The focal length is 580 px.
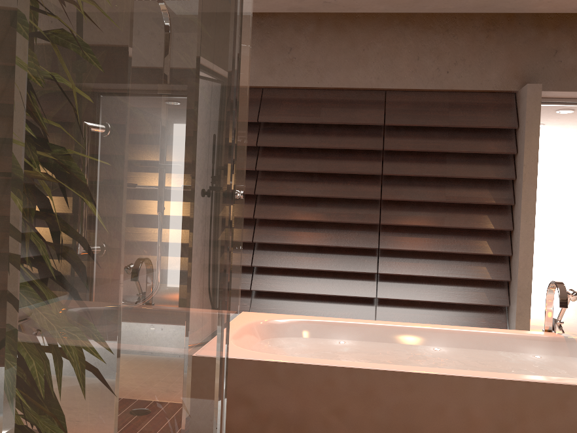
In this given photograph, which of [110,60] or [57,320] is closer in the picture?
[57,320]

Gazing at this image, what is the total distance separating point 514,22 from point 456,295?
82.8 inches

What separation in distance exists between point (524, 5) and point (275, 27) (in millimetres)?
1837

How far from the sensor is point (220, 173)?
0.51 m

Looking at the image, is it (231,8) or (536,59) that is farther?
(536,59)

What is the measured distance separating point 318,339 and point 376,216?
1.79m

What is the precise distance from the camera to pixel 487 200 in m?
4.31

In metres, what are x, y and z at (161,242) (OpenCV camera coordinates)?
(-0.08, 0.02, 0.37)

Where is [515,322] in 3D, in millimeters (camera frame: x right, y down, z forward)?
(1623, 754, 4120)

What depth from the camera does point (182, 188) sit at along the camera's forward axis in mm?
410

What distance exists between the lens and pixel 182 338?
1.39 ft

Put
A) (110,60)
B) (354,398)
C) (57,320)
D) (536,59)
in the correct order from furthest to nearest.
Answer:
1. (536,59)
2. (354,398)
3. (110,60)
4. (57,320)

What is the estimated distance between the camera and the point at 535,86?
4.08m

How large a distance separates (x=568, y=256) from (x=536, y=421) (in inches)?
117

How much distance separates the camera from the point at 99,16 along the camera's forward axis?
0.28m

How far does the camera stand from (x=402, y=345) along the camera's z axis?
279 cm

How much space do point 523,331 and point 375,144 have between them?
2.02 metres

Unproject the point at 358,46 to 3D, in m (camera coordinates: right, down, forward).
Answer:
(0.54, -1.32, 4.50)

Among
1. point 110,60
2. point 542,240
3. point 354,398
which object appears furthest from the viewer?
point 542,240

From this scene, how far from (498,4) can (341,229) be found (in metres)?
1.95

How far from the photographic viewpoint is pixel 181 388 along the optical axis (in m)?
0.43

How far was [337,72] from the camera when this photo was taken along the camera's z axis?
452 cm
